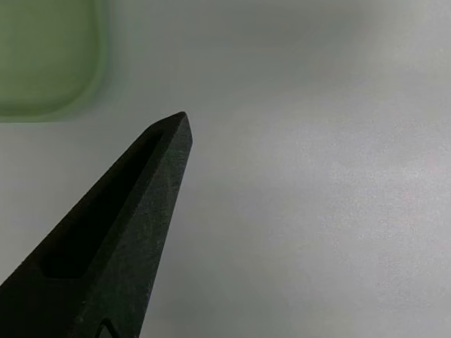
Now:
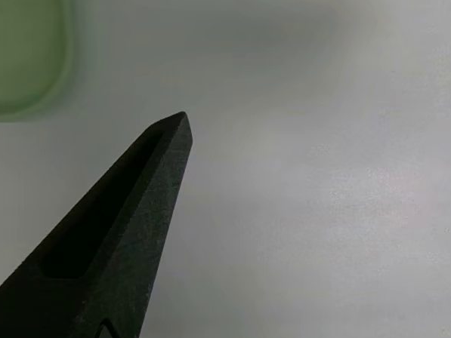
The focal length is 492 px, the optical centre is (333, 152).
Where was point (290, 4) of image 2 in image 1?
[320, 2]
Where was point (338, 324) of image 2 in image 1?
[366, 321]
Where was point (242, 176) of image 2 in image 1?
[271, 174]
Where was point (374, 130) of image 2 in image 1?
[404, 128]
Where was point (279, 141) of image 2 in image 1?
[309, 139]
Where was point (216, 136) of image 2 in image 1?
[246, 135]
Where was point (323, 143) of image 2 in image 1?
[353, 142]
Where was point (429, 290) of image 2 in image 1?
out of view
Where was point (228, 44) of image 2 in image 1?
[258, 42]
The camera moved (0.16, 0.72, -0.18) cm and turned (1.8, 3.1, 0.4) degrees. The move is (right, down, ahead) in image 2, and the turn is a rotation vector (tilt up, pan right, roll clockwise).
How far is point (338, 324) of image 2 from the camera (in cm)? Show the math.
Same point in image 1: (366, 321)
Lens distortion: small
With the camera's turn undone = (366, 321) rotated by (-1.8, -3.1, -0.4) degrees = (341, 338)
Parallax in y = 338 - 324 = 14 px
Pixels from centre = 338 - 152 = 186 px
Depth = (focal length × move down - pixels from centre × move ahead) / parallax = (492 × 0.72 - 186 × (-0.18)) / 14 = (354.24 - (-33.48)) / 14 = 387.72 / 14 = 27.7 cm
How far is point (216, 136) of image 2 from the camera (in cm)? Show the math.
Same point in image 1: (246, 135)
Lens distortion: small
With the camera's turn undone = (246, 135) rotated by (-1.8, -3.1, -0.4) degrees = (218, 151)
Parallax in y = 151 - 136 = 15 px
Pixels from centre = 151 - 152 = -1 px
Depth = (focal length × move down - pixels from centre × move ahead) / parallax = (492 × 0.72 - (-1) × (-0.18)) / 15 = (354.24 - 0.18) / 15 = 354.06 / 15 = 23.6 cm
